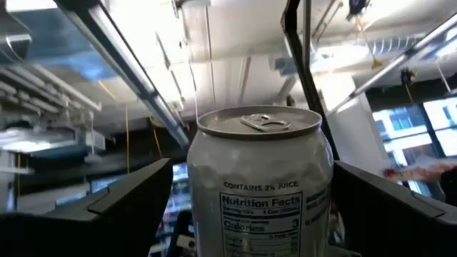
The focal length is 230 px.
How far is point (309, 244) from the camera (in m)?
0.081
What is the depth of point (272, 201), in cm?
7.4
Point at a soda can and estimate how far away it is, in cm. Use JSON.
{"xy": [260, 159], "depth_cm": 7.5}
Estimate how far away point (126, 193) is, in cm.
6.9
